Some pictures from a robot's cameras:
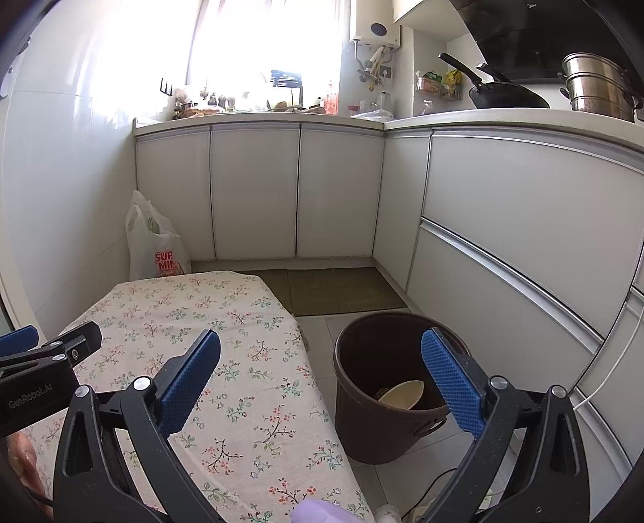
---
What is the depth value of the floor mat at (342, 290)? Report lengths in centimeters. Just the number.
113.7

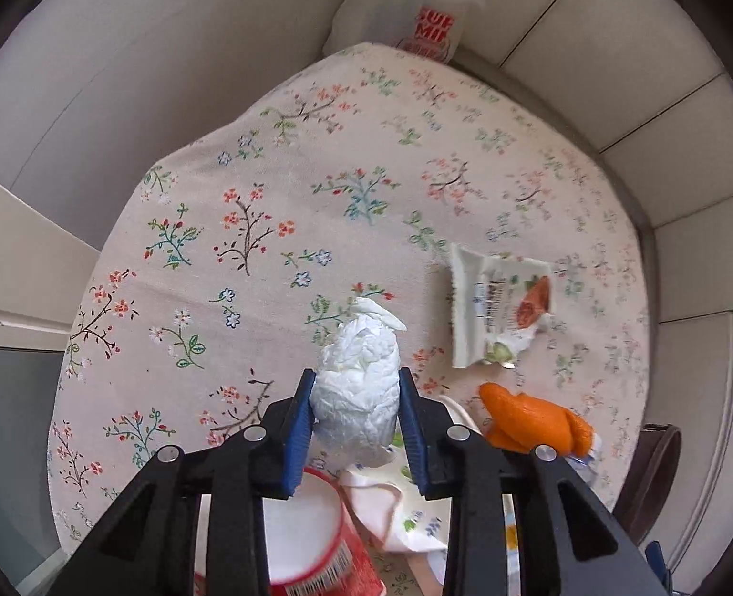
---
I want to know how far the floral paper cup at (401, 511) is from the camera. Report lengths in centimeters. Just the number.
12.5

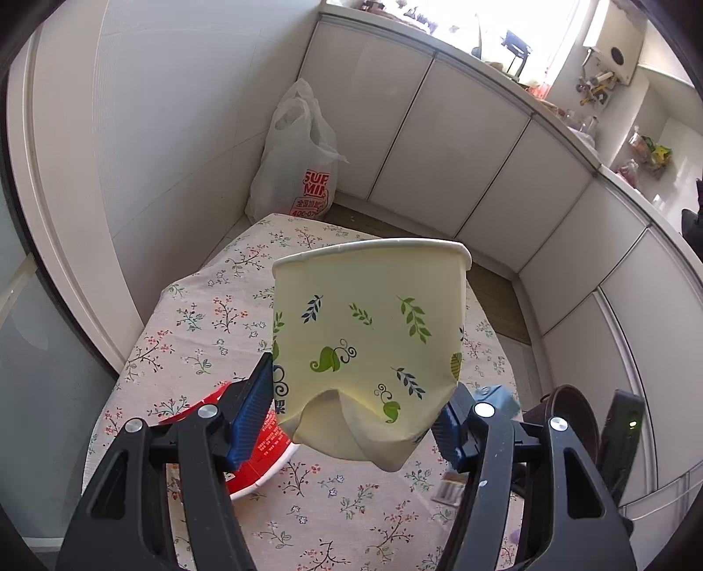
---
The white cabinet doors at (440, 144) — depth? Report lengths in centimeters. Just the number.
81.0

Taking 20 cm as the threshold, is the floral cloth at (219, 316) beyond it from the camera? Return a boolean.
true

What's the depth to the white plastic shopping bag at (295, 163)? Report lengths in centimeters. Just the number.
73.7

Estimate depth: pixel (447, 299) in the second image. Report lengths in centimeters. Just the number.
19.0

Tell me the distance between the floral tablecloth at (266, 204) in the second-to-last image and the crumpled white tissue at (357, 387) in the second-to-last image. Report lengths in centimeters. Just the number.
12.9

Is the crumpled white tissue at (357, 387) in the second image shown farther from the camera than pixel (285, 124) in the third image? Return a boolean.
false

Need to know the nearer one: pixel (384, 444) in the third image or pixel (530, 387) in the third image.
pixel (384, 444) in the third image

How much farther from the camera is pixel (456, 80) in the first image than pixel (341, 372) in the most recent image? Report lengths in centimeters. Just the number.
93.5

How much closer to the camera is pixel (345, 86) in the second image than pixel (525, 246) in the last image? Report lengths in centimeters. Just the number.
81.6

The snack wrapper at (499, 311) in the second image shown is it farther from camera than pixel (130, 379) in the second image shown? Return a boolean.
true

